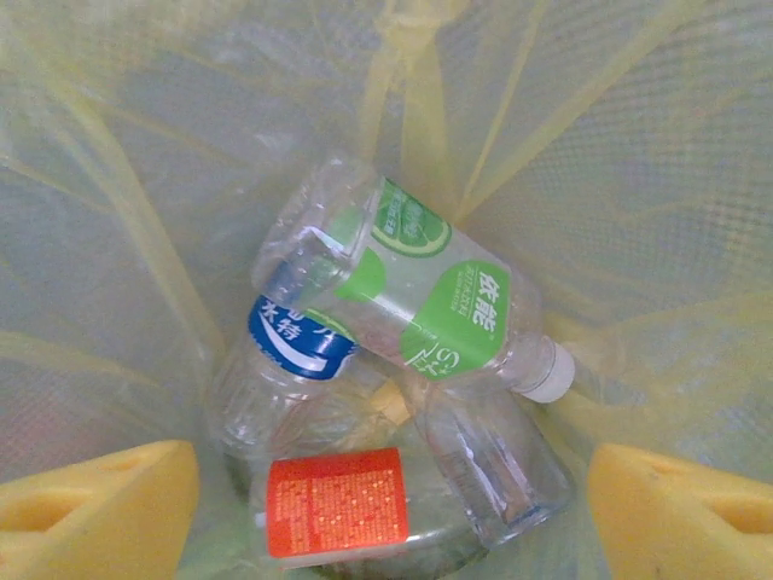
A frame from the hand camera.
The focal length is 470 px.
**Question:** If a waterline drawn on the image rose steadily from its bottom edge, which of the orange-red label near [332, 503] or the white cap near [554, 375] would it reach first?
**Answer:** The orange-red label

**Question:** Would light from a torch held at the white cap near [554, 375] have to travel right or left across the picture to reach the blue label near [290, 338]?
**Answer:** Left

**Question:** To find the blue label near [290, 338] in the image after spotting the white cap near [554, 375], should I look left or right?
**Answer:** Left

